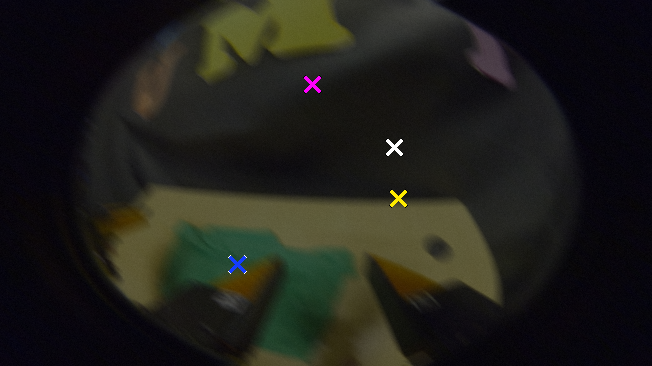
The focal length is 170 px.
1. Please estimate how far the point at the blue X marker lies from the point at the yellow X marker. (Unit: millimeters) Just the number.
380
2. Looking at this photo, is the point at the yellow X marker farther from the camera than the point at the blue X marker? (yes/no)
Yes.
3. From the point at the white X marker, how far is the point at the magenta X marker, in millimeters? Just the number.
199
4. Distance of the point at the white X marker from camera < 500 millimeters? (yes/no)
Yes.
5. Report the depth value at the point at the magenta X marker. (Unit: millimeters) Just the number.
236
